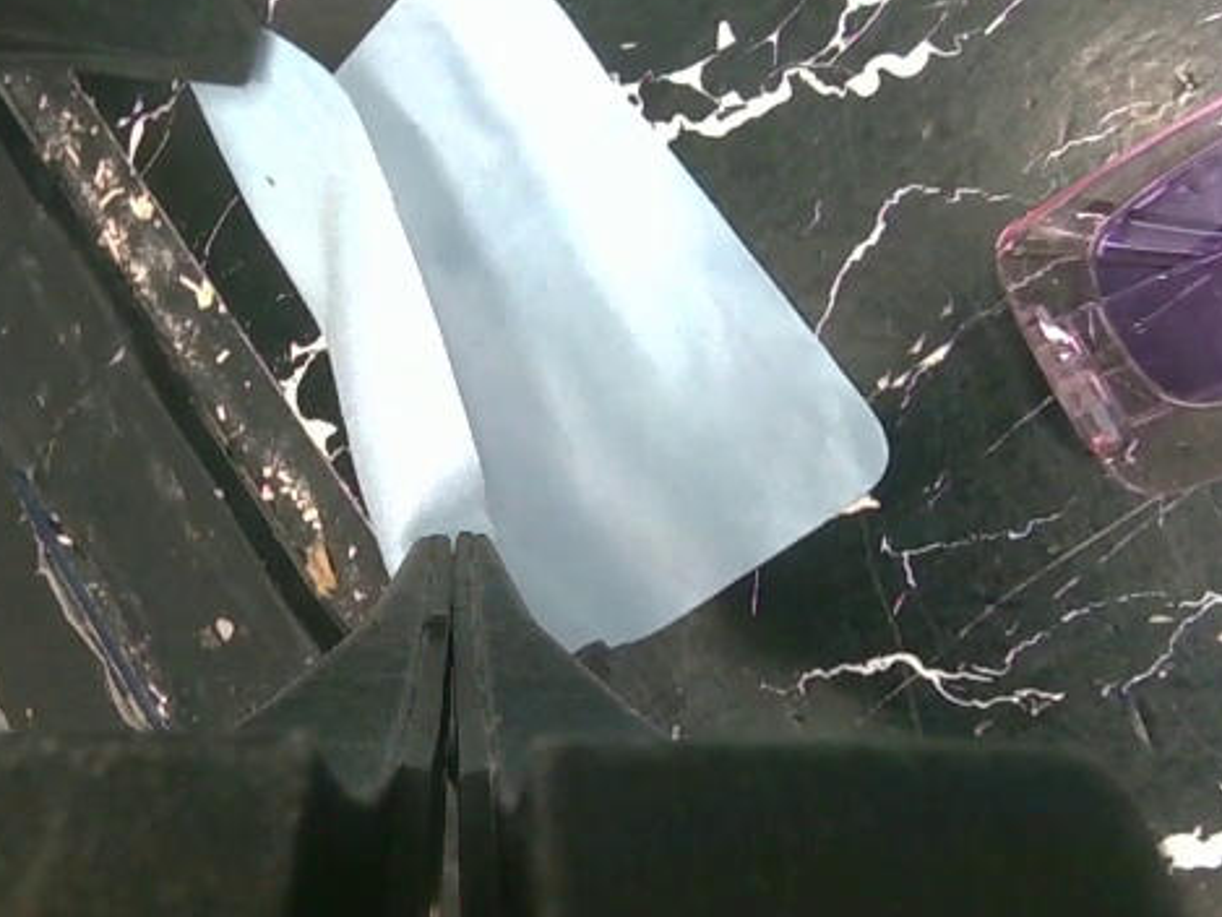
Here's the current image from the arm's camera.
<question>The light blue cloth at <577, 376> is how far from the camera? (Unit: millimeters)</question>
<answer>205mm.</answer>
